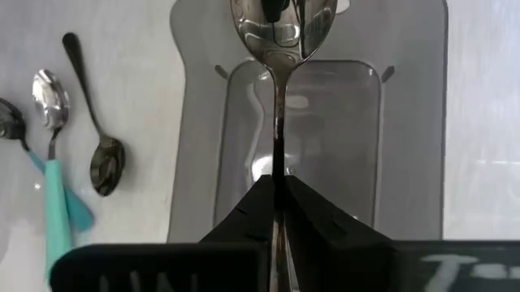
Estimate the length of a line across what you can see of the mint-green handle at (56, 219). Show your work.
True size ≈ 2.0 cm
Edges: (46, 219), (68, 219)
Size in pixels = 68 - 46 = 22 px
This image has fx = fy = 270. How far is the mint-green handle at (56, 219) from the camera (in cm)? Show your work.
Distance = focal length × true size / size in pixels = 270 × 2.0 / 22 = 24.5 cm
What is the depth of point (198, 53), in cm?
23.2
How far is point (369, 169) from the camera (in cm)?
19.2
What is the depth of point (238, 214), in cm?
7.1
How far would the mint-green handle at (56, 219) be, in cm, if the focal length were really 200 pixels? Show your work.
Distance = focal length × true size / size in pixels = 200 × 2.0 / 22 = 18.2 cm
